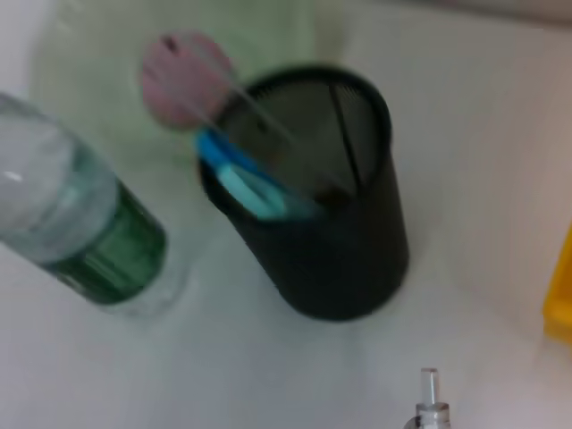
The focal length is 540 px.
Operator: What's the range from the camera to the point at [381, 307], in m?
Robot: I'd say 0.29 m.
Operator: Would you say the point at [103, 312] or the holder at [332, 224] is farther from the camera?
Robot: The point at [103, 312] is the farther one.
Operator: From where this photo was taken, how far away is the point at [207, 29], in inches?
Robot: It's about 17 in away.
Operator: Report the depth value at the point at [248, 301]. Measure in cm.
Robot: About 31 cm from the camera.
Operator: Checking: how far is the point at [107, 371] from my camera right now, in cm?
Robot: Looks like 31 cm.
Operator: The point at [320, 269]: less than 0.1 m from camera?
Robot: No
